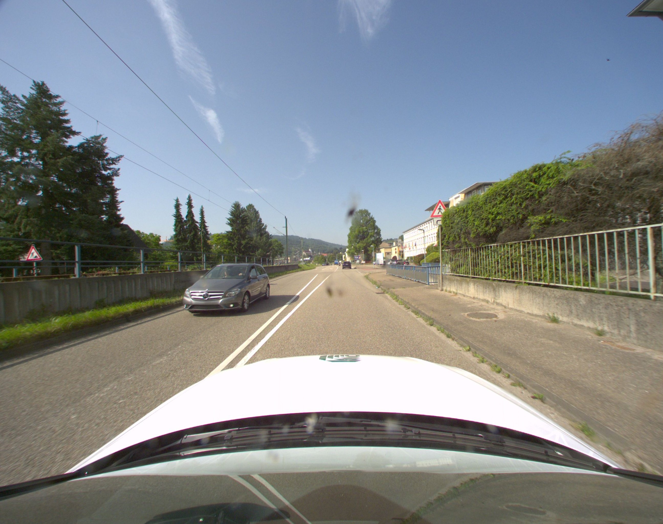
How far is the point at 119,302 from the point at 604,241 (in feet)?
42.0

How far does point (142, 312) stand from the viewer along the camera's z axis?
7.30m

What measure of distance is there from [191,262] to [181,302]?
4323 cm

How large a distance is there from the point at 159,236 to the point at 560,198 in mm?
77874

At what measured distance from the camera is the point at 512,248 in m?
6.51

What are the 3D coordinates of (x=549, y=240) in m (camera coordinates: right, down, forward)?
(4.76, -0.44, 5.53)

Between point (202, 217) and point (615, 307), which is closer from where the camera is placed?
point (615, 307)

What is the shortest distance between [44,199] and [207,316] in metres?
26.6

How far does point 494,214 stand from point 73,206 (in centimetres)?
3477

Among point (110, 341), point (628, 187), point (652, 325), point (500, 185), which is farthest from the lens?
point (500, 185)

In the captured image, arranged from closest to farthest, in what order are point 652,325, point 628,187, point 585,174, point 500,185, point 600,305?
point 652,325, point 628,187, point 600,305, point 585,174, point 500,185

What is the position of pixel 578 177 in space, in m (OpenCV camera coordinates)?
(4.43, -1.49, 4.53)

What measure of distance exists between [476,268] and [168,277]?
12.2m

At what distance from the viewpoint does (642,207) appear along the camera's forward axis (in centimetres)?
372

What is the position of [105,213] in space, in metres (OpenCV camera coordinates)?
(-21.99, -4.48, 23.69)

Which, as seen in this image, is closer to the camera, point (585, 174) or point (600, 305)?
point (600, 305)

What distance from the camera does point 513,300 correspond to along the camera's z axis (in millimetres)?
6352

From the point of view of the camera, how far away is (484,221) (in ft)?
23.7

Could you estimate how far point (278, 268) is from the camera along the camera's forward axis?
33.5 m

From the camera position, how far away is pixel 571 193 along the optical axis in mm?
4633

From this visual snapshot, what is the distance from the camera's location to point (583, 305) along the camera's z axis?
4.48 m

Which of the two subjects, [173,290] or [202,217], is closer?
[173,290]

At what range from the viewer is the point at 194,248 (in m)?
47.0
